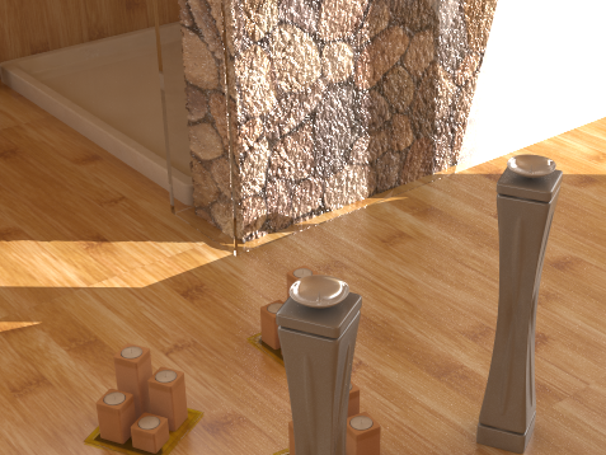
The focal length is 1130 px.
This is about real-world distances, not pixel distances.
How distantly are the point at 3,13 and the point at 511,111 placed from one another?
1.44m

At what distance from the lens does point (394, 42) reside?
2369 mm

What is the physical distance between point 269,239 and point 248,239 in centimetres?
6

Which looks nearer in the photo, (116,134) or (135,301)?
(135,301)

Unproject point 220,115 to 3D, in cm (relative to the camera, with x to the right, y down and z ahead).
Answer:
(-16, -22, 219)

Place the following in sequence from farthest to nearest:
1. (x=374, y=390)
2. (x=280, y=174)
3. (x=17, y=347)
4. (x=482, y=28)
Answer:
(x=482, y=28), (x=280, y=174), (x=17, y=347), (x=374, y=390)

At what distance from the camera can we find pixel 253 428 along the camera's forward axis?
1817 mm

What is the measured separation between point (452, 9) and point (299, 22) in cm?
42

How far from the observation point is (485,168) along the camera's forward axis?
2.67 meters

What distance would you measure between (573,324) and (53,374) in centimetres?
94

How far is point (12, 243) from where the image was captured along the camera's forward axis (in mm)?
2380

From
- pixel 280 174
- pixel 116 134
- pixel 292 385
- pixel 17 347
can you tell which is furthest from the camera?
pixel 116 134

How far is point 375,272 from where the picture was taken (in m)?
2.25

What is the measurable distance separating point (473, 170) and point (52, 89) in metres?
1.15

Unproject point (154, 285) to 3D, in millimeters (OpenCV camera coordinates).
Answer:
(-292, 114, 2220)

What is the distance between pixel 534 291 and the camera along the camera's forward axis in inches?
65.0

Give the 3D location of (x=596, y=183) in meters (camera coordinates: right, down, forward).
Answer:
(0.68, -0.10, 2.59)

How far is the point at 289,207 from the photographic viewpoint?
2.36 metres

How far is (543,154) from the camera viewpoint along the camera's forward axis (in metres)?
2.73

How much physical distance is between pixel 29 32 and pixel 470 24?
1.36 meters

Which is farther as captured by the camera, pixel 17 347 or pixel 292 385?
pixel 17 347

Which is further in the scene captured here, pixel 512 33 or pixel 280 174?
pixel 512 33

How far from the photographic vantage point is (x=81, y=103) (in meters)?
3.02
